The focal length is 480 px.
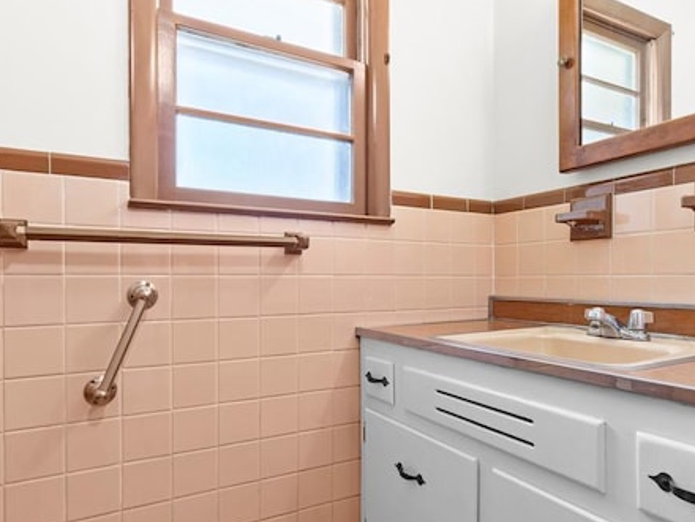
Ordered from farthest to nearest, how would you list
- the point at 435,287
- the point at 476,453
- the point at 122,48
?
the point at 435,287
the point at 122,48
the point at 476,453

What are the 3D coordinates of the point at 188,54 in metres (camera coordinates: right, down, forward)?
(-0.42, -0.55, 1.32)

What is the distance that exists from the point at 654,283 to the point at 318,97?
1.09 m

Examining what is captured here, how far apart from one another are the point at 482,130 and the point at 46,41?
4.33 feet

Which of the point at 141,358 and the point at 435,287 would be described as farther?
the point at 435,287

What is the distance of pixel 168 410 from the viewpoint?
120cm

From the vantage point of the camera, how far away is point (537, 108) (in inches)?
63.4

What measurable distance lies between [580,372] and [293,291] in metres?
0.80

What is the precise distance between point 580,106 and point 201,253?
118 cm

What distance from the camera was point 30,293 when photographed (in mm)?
1077

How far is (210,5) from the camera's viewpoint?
1353mm

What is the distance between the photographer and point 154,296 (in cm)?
112

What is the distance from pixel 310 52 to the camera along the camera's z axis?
146cm

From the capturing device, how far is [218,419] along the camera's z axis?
125 cm

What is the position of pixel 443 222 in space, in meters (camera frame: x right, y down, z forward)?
(0.33, -0.13, 1.64)

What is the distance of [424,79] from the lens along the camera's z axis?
5.36 feet

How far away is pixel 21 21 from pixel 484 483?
1422 millimetres

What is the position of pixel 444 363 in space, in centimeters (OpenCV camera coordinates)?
(23, 24, 110)

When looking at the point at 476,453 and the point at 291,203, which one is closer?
the point at 476,453

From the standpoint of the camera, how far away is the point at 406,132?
1.59m

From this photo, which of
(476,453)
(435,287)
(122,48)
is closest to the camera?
(476,453)

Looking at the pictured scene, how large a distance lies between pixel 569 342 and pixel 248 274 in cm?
90
